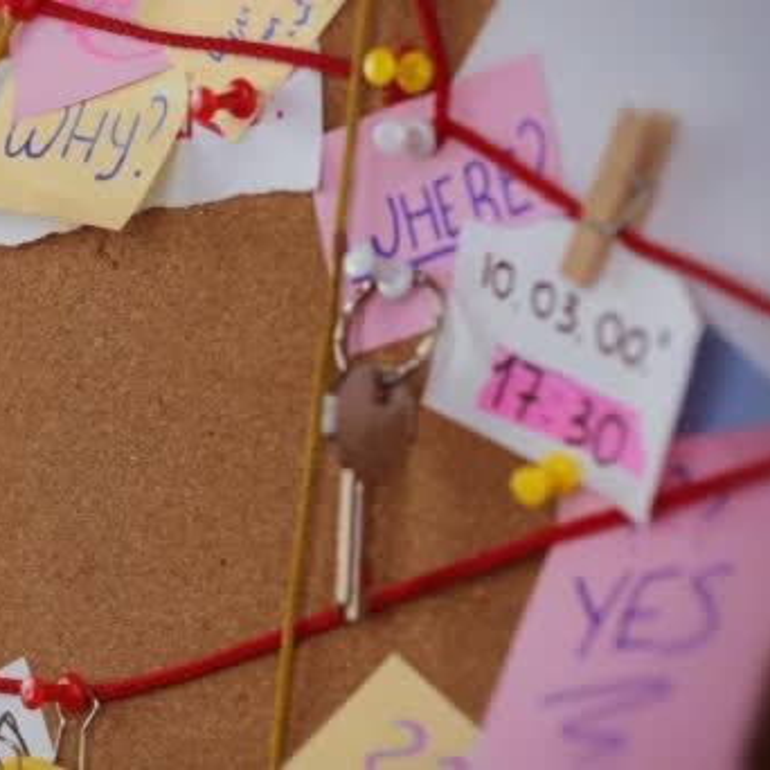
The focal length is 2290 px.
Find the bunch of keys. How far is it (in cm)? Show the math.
Location: (368, 431)
Edges: (350, 620), (413, 273)
Size in pixels = √((413 − 350)² + (620 − 273)²) = 353 px
Actual size ≈ 9.9 cm
Distance = focal length × actual size ÷ size in pixels = 2290 × 9.9 ÷ 353 = 64.2 cm
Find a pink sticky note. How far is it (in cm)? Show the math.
Location: (442, 185)
Edges: (354, 343), (541, 75)
Size in pixels = √((541 − 354)² + (343 − 75)²) = 327 px
Actual size ≈ 9.1 cm
Distance = focal length × actual size ÷ size in pixels = 2290 × 9.1 ÷ 327 = 63.7 cm
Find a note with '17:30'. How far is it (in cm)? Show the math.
Location: (566, 356)
Edges: (455, 264), (667, 442)
Size in pixels = √((667 − 455)² + (442 − 264)²) = 277 px
Actual size ≈ 7.4 cm
Distance = focal length × actual size ÷ size in pixels = 2290 × 7.4 ÷ 277 = 61.2 cm
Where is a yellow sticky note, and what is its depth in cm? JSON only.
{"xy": [77, 154], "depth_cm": 71.3}
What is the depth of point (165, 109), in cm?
69.7
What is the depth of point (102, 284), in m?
0.72
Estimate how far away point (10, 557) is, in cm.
74.3
